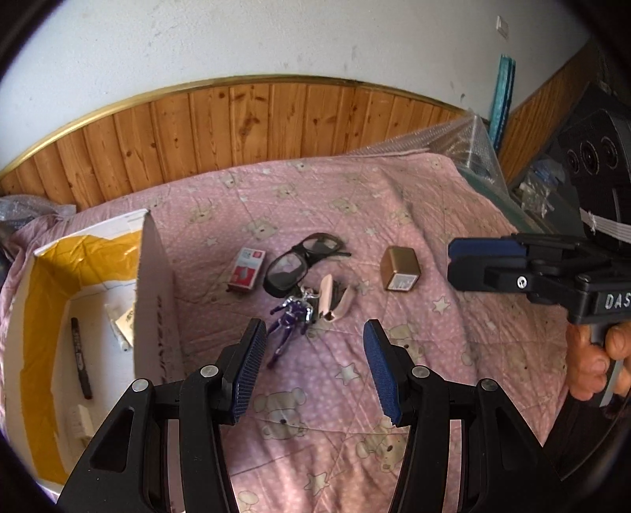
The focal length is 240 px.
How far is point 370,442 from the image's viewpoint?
0.663 ft

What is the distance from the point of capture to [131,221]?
23.7 cm

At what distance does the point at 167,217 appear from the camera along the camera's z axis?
41.0 centimetres

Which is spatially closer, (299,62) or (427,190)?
(299,62)

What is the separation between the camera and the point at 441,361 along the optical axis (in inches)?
10.62

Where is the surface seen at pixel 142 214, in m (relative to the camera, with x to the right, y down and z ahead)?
(-0.205, -0.057, 0.238)

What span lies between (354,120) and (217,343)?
628 mm

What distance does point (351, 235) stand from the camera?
1.375 feet

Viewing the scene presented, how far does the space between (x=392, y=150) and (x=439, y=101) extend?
0.278 m

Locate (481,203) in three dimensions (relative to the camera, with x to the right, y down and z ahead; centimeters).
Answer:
(50.9, -17.6, 58.9)

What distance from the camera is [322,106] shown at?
0.526m

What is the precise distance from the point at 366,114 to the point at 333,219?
38.1 cm

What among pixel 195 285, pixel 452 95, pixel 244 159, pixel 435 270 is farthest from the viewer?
pixel 452 95

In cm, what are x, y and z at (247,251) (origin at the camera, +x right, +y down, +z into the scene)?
(-9.5, -1.5, 35.1)

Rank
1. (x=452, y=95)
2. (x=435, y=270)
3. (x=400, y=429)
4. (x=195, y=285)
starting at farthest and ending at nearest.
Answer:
(x=452, y=95) → (x=435, y=270) → (x=195, y=285) → (x=400, y=429)

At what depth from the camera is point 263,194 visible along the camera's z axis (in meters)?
0.482

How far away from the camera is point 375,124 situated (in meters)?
0.616

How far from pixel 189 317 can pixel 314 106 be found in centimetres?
54.0

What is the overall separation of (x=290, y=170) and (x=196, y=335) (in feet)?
1.425

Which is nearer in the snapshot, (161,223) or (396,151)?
(161,223)

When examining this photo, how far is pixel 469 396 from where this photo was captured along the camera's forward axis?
6.0cm

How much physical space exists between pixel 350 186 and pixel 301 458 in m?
0.520

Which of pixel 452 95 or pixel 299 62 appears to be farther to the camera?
pixel 452 95
